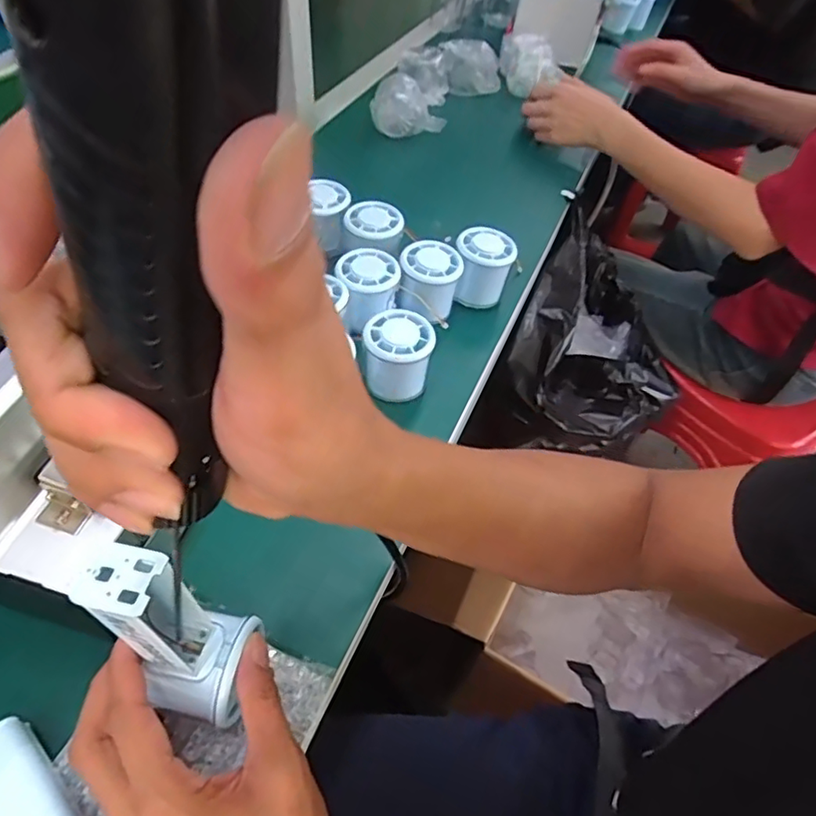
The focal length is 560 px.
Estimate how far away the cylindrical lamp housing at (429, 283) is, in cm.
52.2
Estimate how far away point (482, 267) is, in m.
0.516
